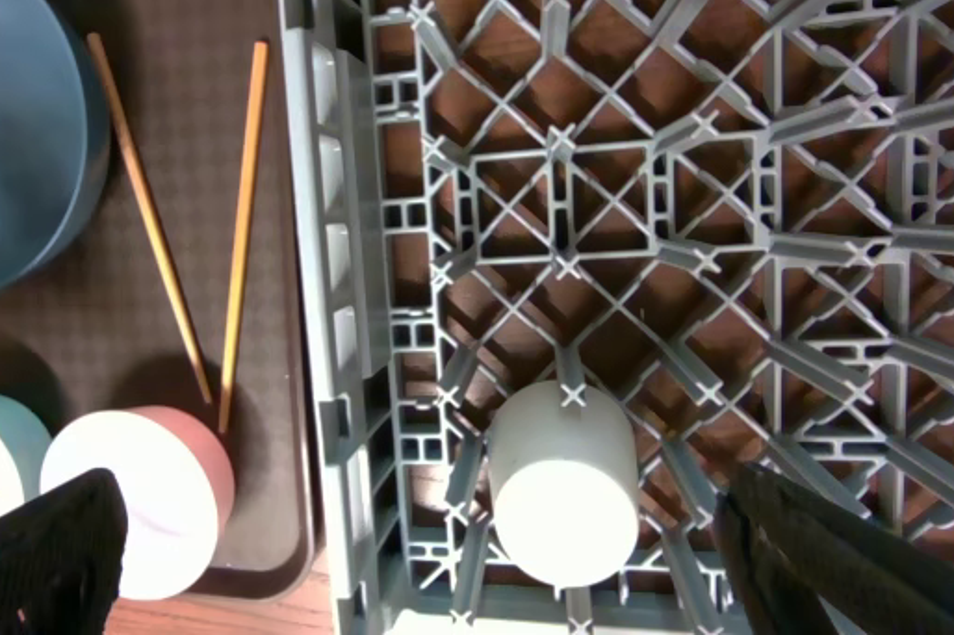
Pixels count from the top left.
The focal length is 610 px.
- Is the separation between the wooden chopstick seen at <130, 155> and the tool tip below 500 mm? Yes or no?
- yes
